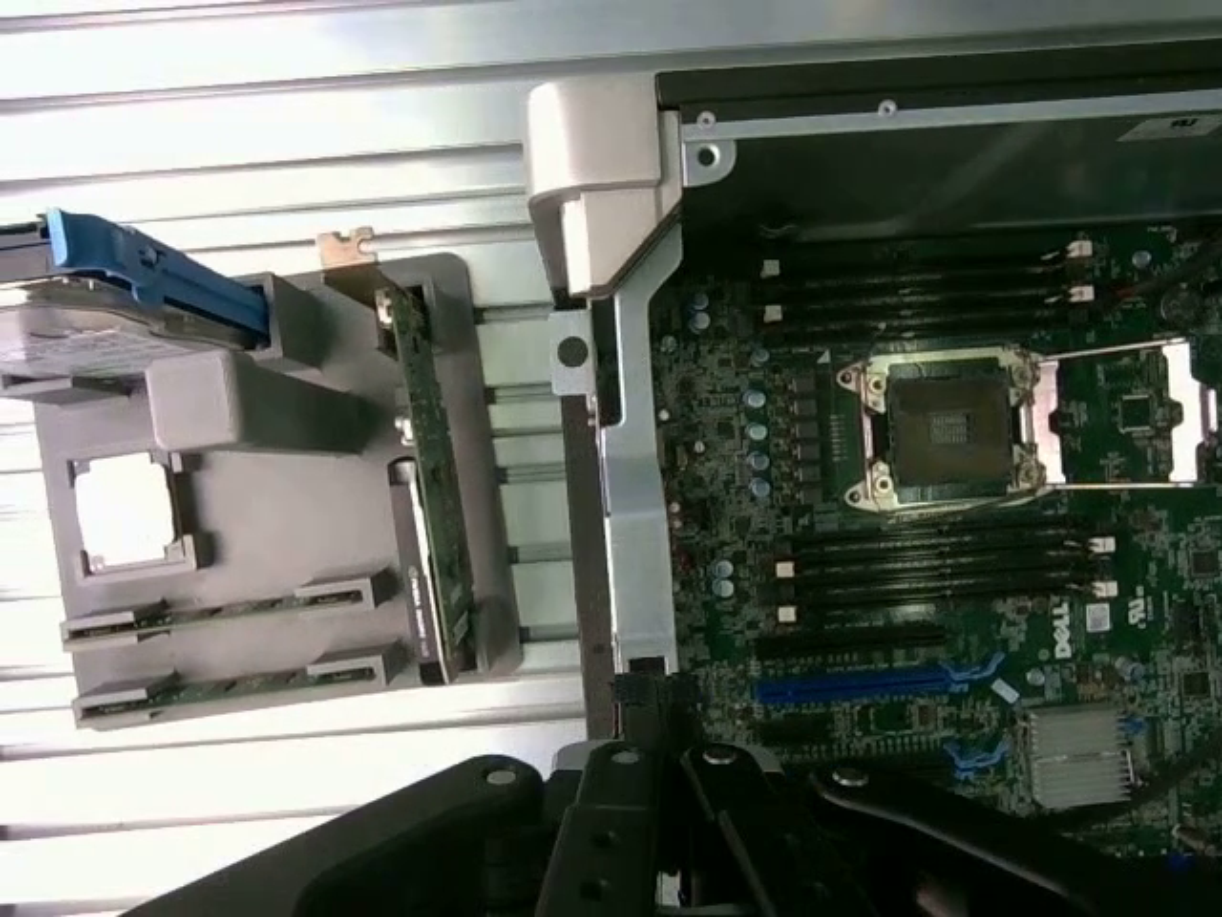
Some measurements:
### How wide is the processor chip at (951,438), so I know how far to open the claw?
I'd estimate 5.7 cm.

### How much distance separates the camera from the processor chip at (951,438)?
It's roughly 35.2 cm from the lens.

